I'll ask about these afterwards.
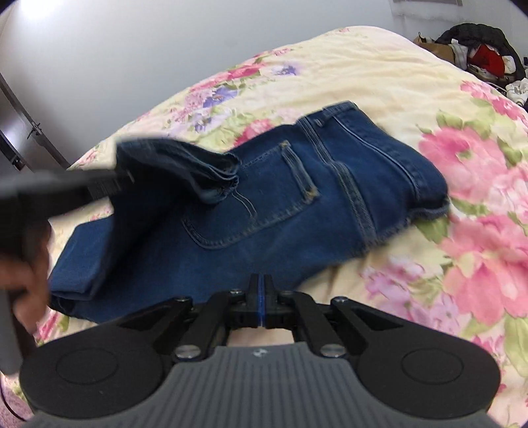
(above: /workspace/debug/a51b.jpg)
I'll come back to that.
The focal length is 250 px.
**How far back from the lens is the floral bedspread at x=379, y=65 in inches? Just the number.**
15.2

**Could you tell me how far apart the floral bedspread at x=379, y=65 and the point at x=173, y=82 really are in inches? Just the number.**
67.3

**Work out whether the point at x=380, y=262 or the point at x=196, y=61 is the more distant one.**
point at x=196, y=61

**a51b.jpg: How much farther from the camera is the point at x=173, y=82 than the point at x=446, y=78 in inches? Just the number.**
52.2

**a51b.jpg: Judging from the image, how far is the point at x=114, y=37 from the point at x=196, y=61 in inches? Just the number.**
28.9

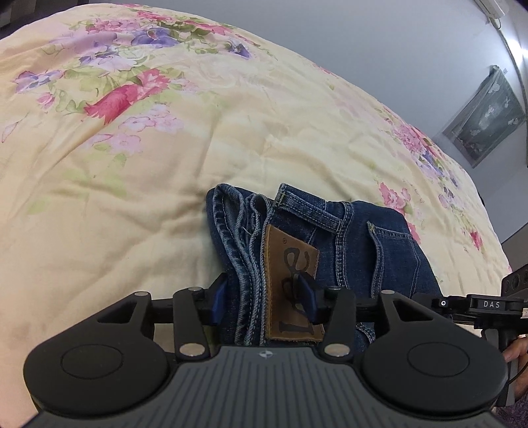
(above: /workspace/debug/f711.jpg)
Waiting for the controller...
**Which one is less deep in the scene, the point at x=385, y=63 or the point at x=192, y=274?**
point at x=192, y=274

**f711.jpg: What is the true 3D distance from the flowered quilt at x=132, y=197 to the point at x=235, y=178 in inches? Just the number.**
3.7

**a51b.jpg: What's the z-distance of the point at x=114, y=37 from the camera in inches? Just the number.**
48.1

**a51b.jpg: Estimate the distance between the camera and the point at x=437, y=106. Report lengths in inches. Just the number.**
10.2

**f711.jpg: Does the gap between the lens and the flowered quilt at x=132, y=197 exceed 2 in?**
Yes.

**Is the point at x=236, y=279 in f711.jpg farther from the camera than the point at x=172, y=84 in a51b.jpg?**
No.

